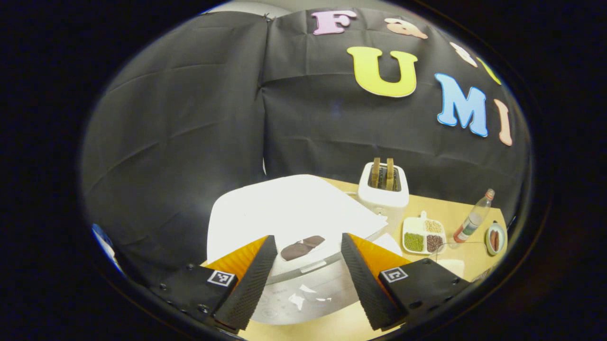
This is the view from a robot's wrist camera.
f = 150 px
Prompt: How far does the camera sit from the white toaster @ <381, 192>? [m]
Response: 0.328 metres

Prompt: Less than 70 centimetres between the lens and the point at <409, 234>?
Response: yes

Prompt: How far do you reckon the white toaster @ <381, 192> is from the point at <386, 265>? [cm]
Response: 28.2 centimetres

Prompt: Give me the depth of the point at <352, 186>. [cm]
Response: 68.3 centimetres

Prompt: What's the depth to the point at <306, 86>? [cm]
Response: 68.3 centimetres

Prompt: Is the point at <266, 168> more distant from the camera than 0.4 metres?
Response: yes

